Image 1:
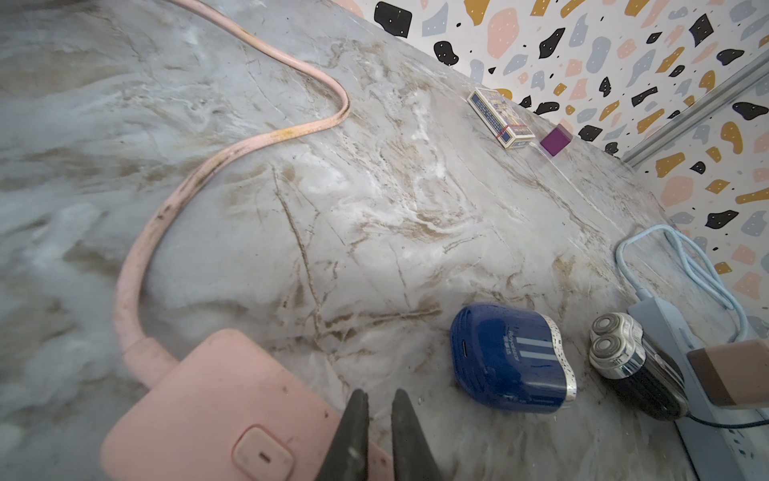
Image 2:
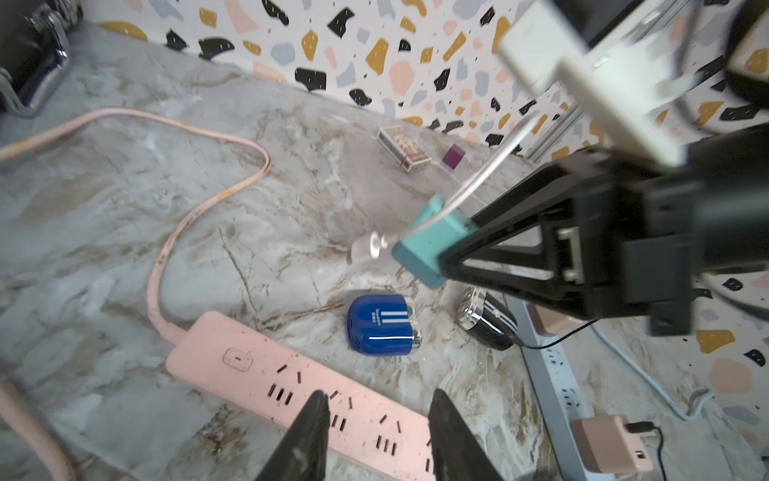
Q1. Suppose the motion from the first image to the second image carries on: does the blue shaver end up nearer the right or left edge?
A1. Left.

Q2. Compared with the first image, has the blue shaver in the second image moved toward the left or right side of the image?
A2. Left.

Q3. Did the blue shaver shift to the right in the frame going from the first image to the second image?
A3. No.

